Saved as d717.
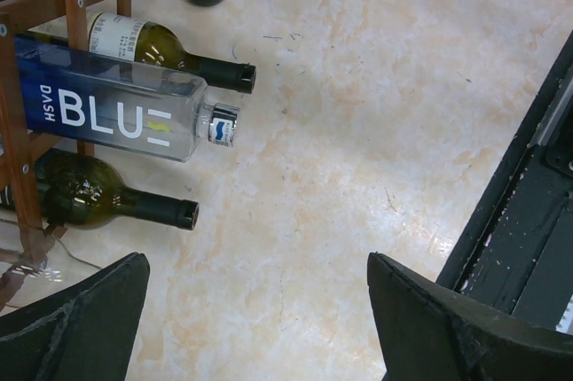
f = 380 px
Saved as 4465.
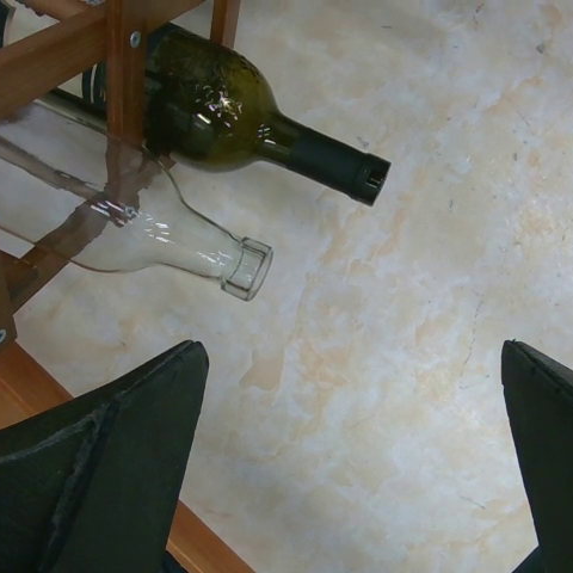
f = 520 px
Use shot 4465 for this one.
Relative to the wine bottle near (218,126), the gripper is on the right.
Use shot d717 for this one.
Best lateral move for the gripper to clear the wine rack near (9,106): right.
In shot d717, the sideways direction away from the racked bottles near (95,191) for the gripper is right.
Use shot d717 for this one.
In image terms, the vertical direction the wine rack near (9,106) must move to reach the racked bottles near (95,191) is down.
